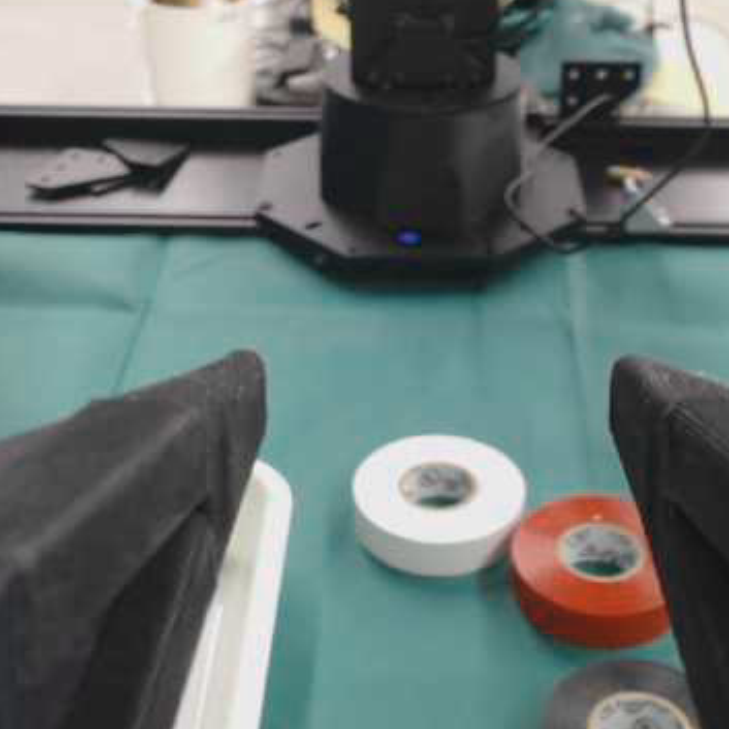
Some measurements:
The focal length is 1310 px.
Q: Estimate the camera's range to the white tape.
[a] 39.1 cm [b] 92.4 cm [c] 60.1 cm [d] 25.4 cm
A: c
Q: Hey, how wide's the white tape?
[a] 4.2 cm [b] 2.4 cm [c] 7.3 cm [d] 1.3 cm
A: c
